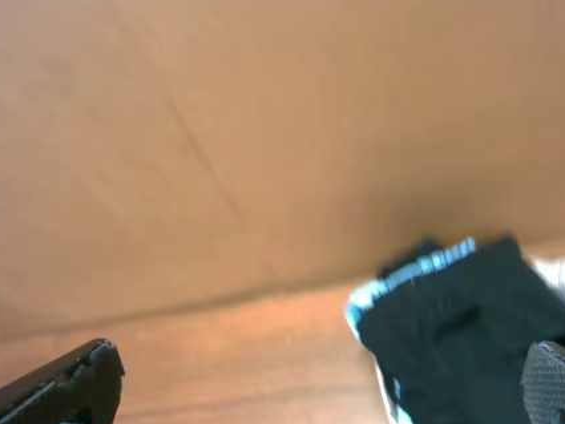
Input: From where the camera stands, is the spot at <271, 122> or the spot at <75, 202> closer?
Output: The spot at <271, 122>.
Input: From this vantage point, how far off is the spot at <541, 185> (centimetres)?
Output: 55.2 cm.
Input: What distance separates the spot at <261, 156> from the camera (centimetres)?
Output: 51.7 cm.
